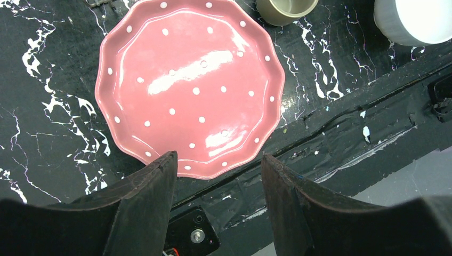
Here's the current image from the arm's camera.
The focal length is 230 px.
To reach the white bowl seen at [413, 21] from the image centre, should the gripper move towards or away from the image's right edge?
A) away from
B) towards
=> B
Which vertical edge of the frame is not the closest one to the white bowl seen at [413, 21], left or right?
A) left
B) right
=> A
